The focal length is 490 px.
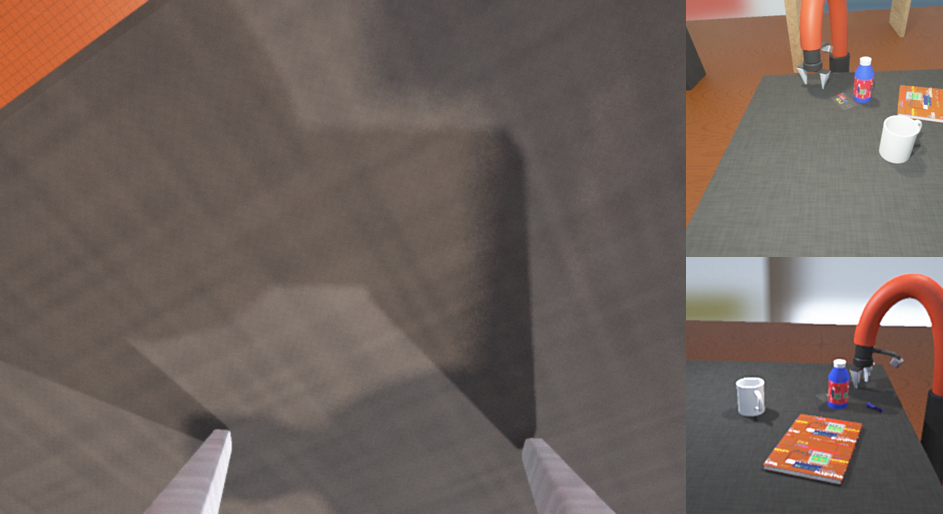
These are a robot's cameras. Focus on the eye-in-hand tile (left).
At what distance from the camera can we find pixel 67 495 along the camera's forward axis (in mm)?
133

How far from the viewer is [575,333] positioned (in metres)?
0.11

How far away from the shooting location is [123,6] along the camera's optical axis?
0.73 meters

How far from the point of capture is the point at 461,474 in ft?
0.42

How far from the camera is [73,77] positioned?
0.08 meters

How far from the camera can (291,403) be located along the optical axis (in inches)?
4.57

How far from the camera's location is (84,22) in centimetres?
74.2

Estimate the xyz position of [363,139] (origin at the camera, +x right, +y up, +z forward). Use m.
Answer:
(0.004, 0.020, 0.085)

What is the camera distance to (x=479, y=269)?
0.322ft

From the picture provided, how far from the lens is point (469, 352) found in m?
0.11

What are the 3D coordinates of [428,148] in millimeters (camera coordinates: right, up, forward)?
(15, 19, 86)

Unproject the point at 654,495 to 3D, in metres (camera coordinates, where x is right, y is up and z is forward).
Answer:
(0.084, -0.064, 0.133)
